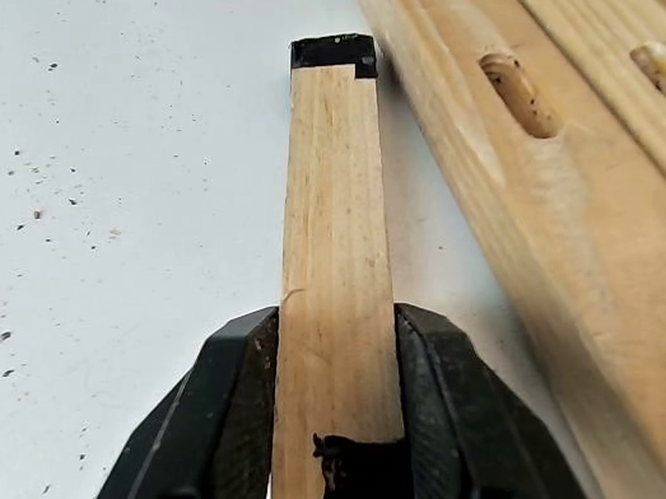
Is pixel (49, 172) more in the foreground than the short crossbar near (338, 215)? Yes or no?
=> no
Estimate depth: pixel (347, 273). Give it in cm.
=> Roughly 9.8 centimetres.
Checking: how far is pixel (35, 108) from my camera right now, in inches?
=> That's 6.1 inches.
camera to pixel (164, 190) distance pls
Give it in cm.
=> Around 13.5 centimetres.
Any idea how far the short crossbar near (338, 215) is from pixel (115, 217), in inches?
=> Somewhere around 3.1 inches.
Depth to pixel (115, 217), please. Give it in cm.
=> It's about 13.0 centimetres away.
